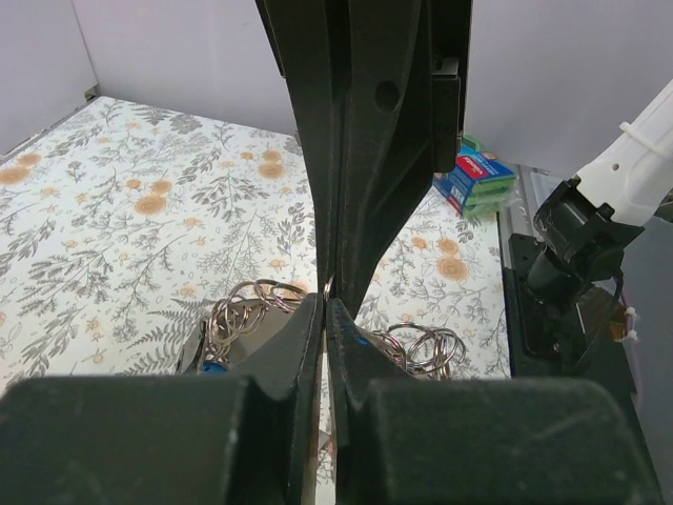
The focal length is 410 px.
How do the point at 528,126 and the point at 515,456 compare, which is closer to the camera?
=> the point at 515,456
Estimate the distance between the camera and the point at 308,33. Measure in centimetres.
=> about 12.7 cm
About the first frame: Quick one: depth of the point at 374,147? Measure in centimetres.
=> about 13.5 cm
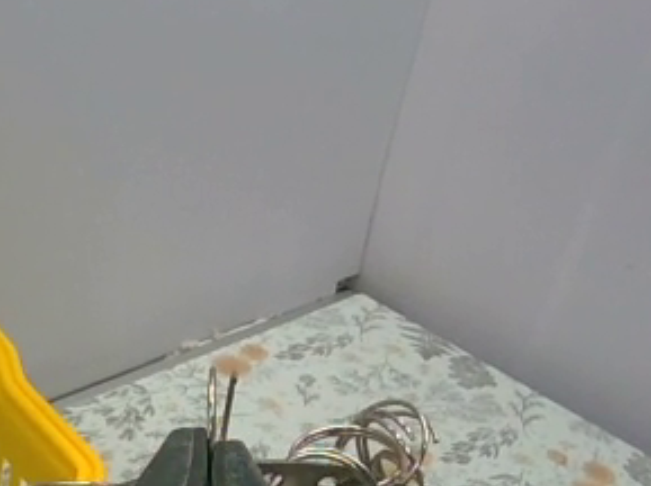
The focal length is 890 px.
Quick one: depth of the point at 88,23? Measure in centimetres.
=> about 65.7 cm
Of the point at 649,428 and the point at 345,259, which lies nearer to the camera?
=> the point at 649,428
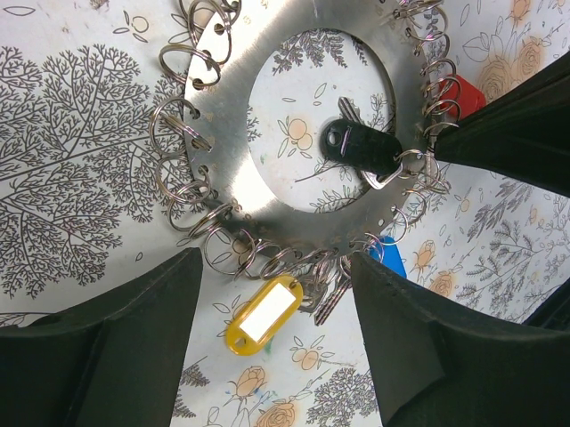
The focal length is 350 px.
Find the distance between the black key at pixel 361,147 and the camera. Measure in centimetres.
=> about 17.6 cm
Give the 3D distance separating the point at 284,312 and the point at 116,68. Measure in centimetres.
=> about 13.5 cm
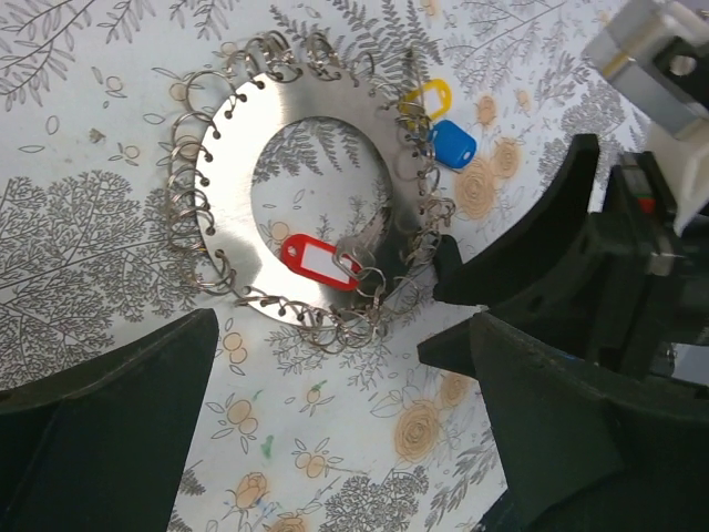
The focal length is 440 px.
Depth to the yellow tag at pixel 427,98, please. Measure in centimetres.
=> about 27.8 cm
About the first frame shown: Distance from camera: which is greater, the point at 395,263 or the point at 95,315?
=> the point at 395,263
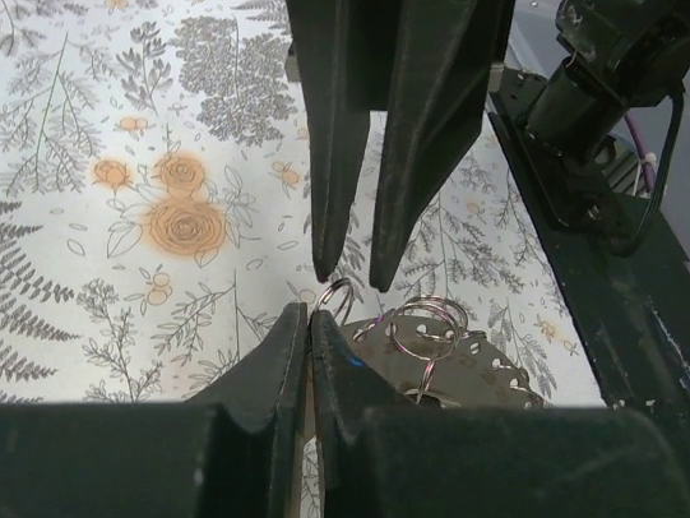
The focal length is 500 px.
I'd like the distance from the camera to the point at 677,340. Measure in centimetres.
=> about 33.2 cm
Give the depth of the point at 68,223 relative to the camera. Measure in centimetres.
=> about 25.0 cm
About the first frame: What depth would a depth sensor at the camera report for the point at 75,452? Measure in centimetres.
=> about 2.9 cm
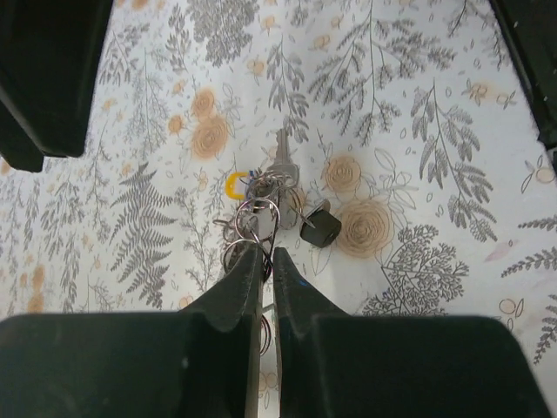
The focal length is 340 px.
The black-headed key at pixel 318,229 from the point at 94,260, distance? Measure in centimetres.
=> about 27.9 cm
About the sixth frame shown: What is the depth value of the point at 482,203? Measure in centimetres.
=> about 19.4 cm
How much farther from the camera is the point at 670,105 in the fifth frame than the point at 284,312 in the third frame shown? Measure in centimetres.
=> 37.0 cm
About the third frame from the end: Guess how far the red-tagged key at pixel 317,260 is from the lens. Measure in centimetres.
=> about 23.6 cm
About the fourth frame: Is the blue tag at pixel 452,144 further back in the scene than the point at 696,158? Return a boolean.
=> true
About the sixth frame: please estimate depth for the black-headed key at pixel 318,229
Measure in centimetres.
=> about 21.4 cm
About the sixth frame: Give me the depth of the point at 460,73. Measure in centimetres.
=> about 21.6 cm
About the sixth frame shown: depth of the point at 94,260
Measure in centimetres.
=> about 37.4 cm
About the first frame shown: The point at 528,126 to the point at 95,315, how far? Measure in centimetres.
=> about 66.9 cm
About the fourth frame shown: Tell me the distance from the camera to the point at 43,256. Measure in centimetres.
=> about 17.2 cm
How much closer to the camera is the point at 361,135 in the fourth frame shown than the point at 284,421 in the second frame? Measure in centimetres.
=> 55.5 cm
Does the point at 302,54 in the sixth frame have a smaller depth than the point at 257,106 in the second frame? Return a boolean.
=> true
